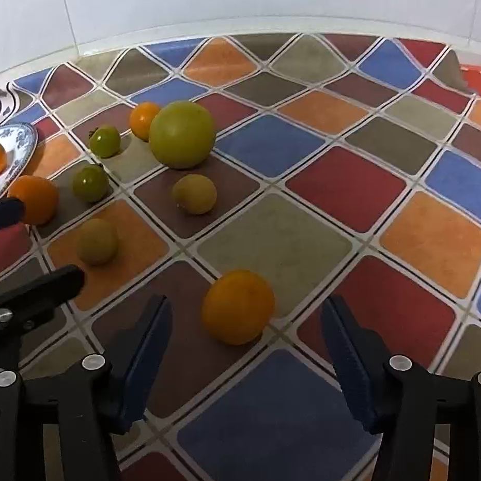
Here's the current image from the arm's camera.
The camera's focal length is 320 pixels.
Looking from the camera, should the label 'the big green-yellow citrus near (182,135) is on the left of the large orange near (35,198)' be rejected?
[a] yes
[b] no
a
If I poke the left side of the large orange near (35,198), as seen in the image, does it move closer to the big green-yellow citrus near (182,135)?
[a] yes
[b] no
a
When the blue-rimmed plate near (21,141) is dragged toward the photo's centre, which side of it leads, left or right?
[a] left
[b] right
b
If two balls were rolled at equal speed straight from the camera, one to the big green-yellow citrus near (182,135) and one to the lone orange near (238,306), which object would be hit first, the big green-yellow citrus near (182,135) or the lone orange near (238,306)?
[a] the lone orange
[b] the big green-yellow citrus
a
